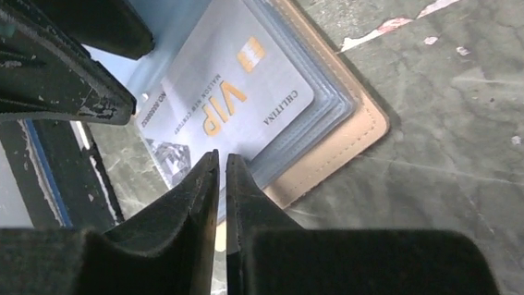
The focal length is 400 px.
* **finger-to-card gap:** 2.6 cm.
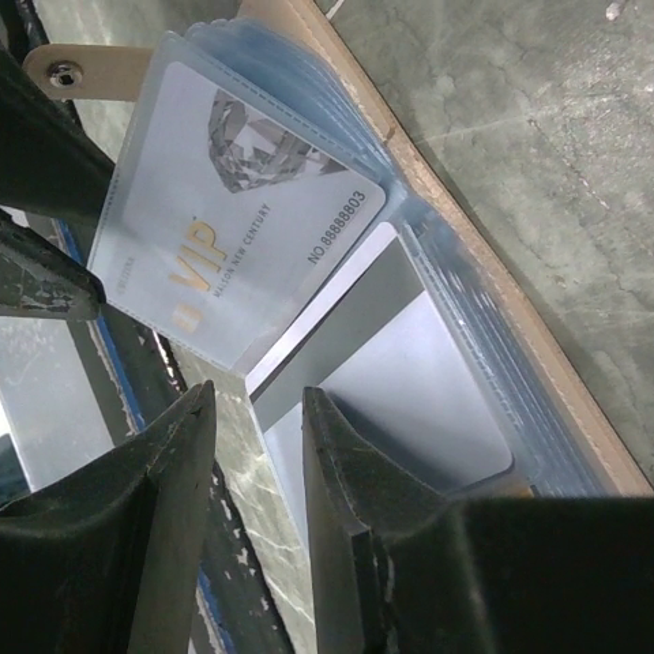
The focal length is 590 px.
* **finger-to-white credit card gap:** 4.6 cm.
